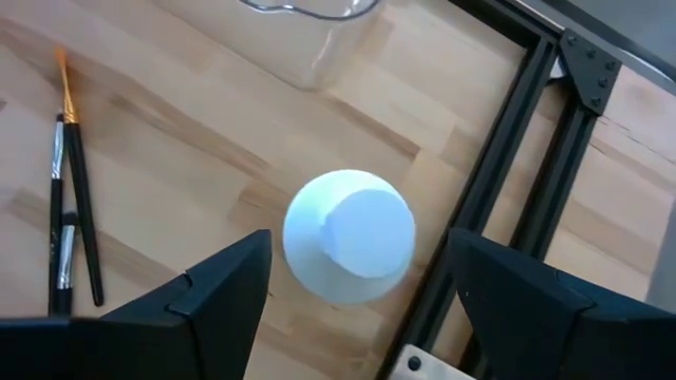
gripper advance to level with the black frame rail (inches): 8.9
sideways and up-down fingertip shift to the black frame rail (inches; count left and down as positive): [-7.1, -2.6]
